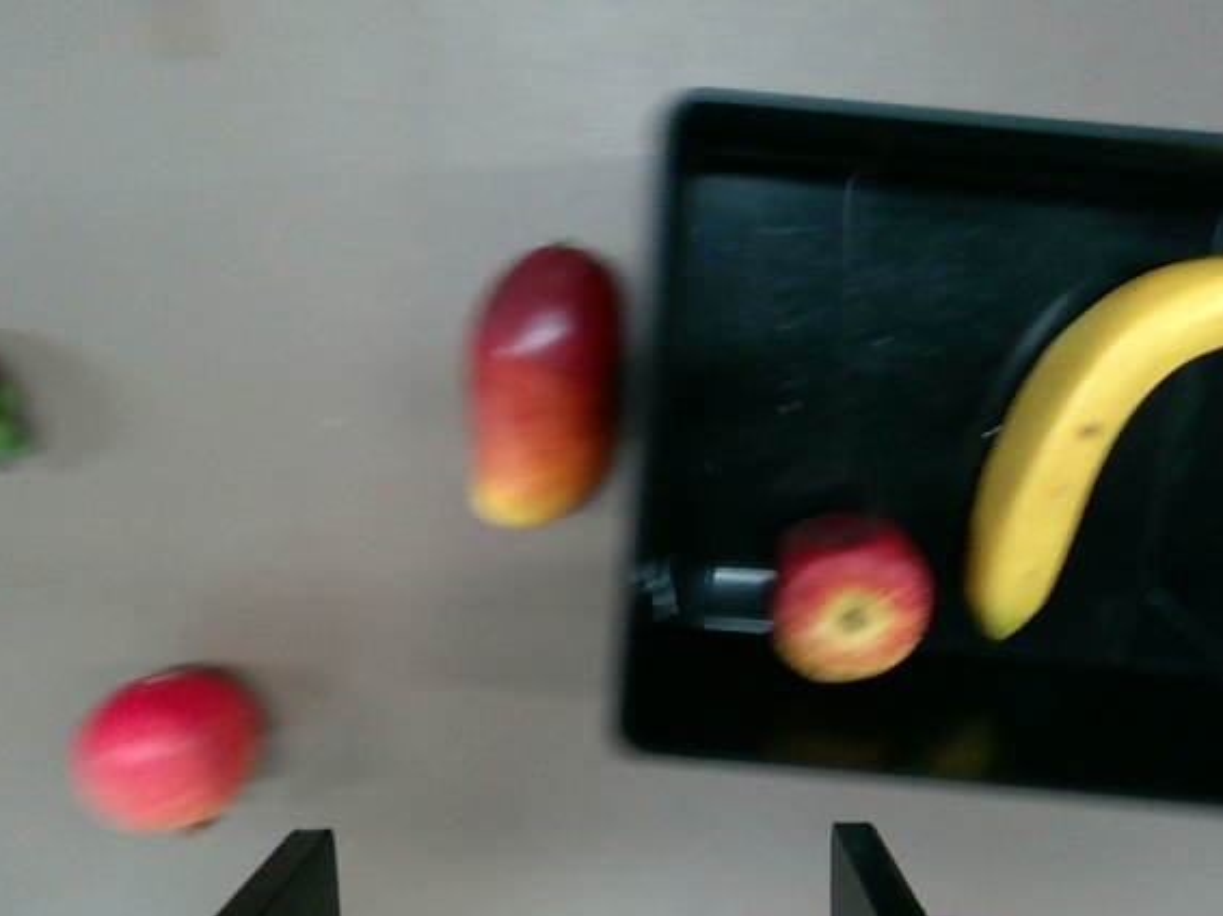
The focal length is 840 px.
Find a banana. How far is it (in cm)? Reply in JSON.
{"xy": [1185, 312], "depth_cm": 32.7}
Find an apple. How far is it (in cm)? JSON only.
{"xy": [854, 582], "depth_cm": 34.5}
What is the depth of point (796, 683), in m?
0.382
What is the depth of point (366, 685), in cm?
44.9
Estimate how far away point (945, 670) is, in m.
0.406
